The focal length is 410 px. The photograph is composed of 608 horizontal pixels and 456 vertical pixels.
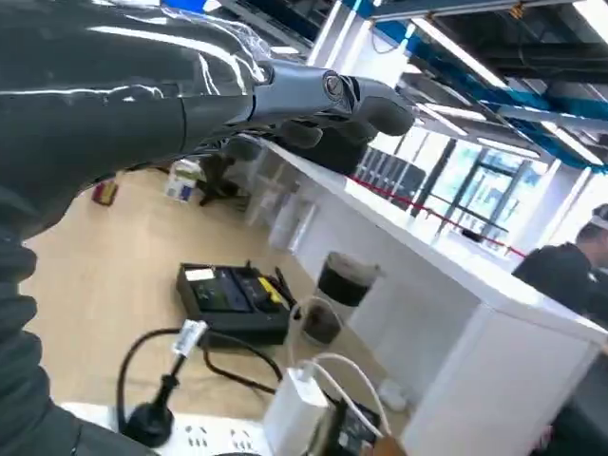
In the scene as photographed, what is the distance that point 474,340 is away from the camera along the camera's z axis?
370 mm

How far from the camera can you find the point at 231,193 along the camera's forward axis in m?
1.426

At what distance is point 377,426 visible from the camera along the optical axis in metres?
0.488

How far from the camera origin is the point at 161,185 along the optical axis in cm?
120.7

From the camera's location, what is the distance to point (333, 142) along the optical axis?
0.994 meters
